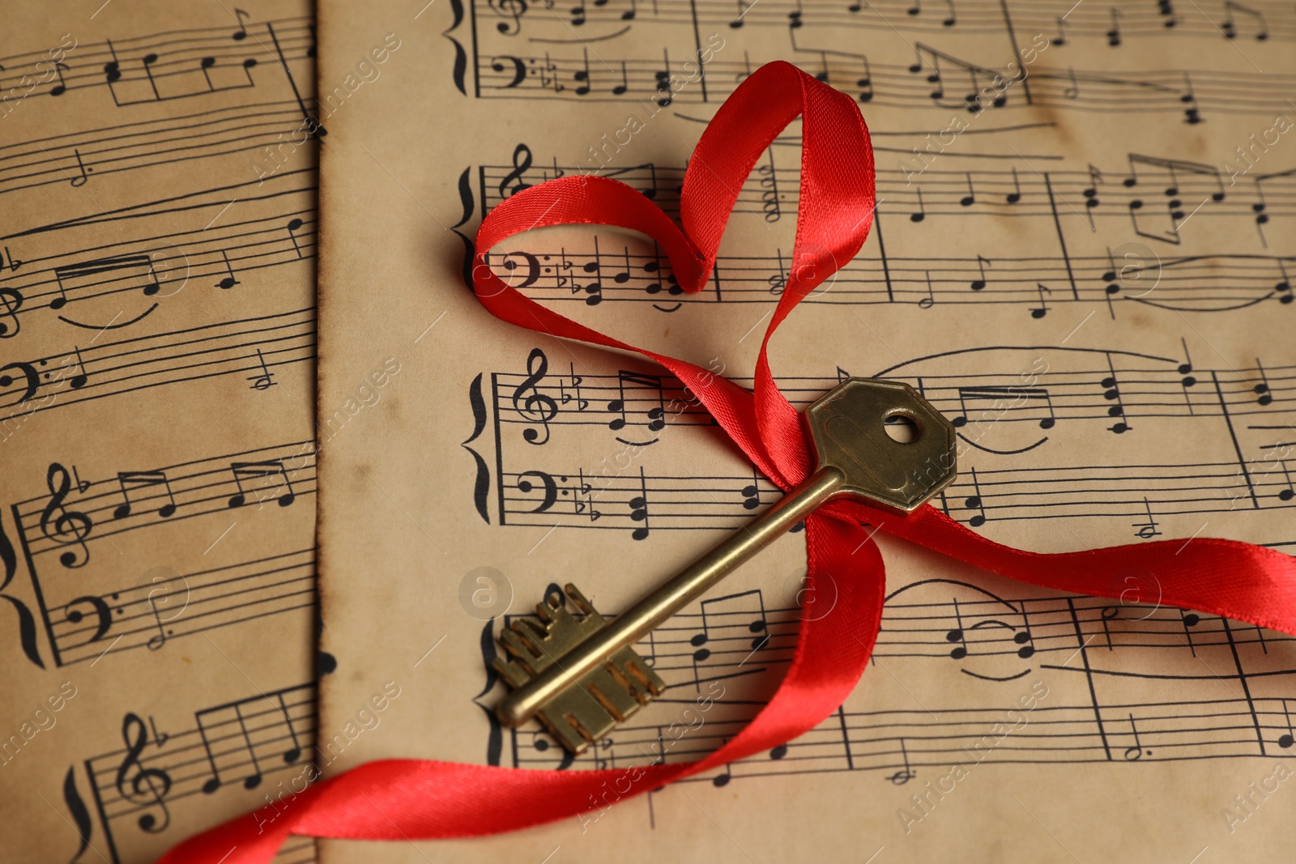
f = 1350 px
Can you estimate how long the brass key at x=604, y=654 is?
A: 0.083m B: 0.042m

A

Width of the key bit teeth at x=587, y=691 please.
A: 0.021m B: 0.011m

A

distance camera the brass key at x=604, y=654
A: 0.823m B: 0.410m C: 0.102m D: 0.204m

D

